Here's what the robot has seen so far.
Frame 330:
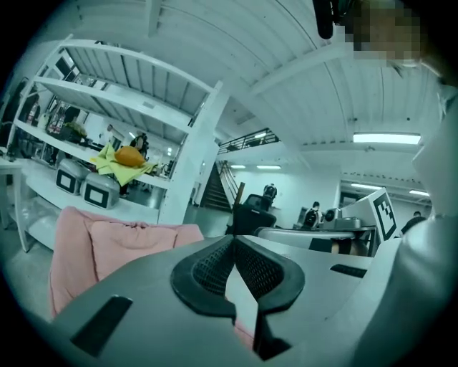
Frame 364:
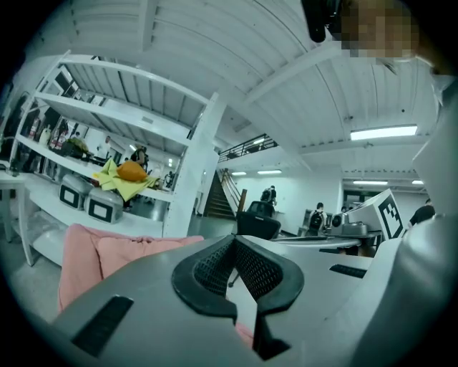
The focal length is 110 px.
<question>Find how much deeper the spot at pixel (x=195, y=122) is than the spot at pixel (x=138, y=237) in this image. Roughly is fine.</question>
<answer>0.8 m</answer>
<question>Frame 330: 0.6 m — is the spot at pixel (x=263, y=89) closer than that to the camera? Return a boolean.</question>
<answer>false</answer>
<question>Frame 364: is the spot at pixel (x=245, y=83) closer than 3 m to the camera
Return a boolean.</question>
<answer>true</answer>
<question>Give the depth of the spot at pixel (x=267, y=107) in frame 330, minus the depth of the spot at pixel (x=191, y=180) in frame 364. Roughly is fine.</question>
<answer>0.6 m</answer>
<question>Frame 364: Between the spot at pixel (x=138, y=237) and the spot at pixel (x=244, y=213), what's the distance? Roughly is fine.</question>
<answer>1.0 m</answer>
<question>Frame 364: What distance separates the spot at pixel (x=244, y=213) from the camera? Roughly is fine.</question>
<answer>1.2 m</answer>
